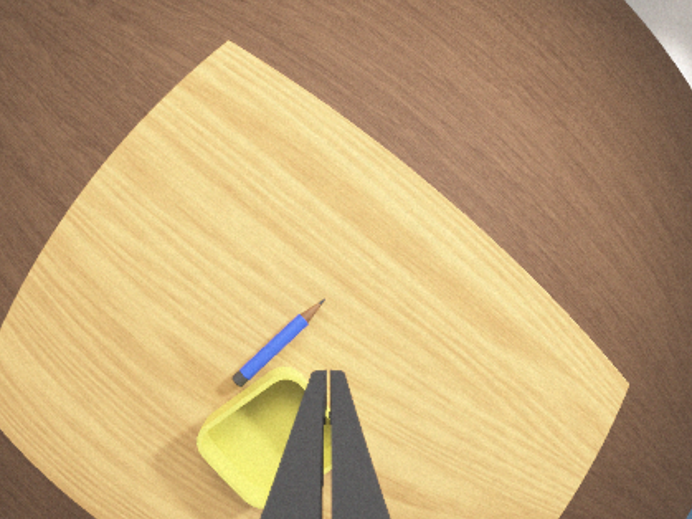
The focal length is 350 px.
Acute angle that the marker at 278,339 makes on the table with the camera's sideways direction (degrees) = 43
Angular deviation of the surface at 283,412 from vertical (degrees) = 90
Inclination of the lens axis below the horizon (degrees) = 76
